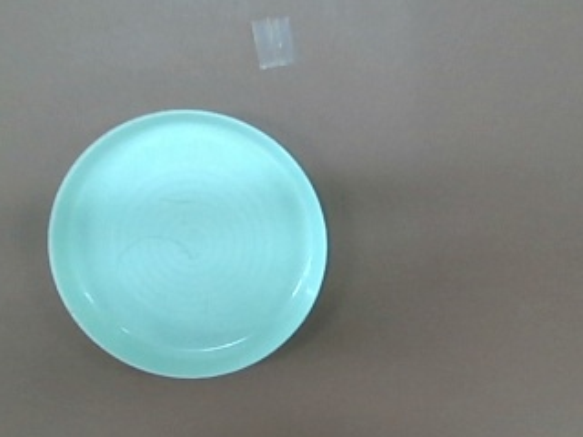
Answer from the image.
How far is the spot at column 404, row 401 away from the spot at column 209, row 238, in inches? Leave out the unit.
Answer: 7.6
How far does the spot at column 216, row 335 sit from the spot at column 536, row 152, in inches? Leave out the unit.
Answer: 10.2
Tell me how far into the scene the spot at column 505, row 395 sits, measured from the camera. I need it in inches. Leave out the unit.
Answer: 21.0
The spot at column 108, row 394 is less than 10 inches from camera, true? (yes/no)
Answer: no
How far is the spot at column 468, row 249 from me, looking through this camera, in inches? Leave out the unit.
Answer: 19.9
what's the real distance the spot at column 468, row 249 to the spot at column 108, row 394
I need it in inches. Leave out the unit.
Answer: 11.1
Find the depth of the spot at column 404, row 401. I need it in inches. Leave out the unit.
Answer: 20.8
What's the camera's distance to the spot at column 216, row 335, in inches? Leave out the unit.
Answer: 19.9
